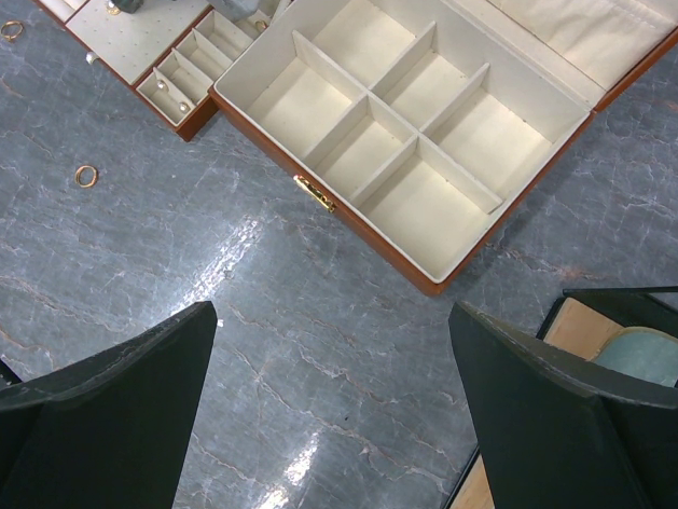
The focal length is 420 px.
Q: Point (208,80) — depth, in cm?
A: 35.8 centimeters
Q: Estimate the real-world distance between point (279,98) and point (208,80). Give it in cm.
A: 6.2 centimeters
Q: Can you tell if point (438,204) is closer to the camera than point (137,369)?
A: Nope
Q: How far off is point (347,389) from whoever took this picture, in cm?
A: 34.1 centimeters
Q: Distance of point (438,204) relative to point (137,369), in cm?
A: 29.4 centimeters
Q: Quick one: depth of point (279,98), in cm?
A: 36.9 centimeters
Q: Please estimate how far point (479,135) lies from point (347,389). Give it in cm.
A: 23.8 centimeters
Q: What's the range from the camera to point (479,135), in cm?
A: 35.5 centimeters
